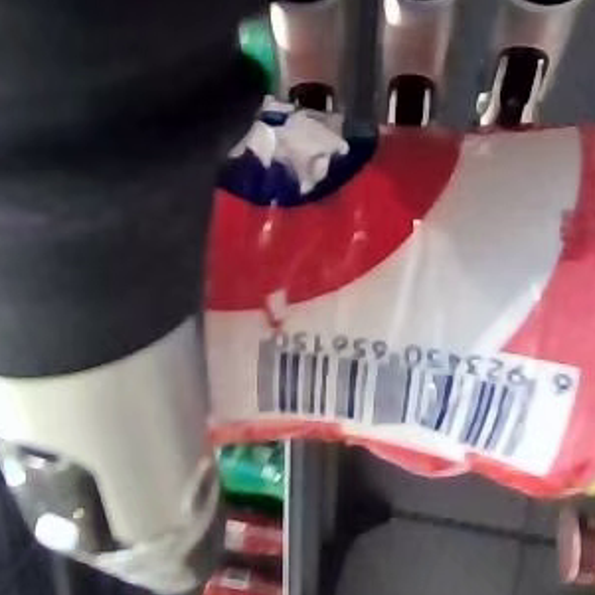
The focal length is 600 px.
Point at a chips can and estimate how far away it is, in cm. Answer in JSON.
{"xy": [443, 303], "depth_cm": 9.1}
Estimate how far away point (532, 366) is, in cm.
8.8
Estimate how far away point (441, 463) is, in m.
0.098
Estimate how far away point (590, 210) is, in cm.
9.1
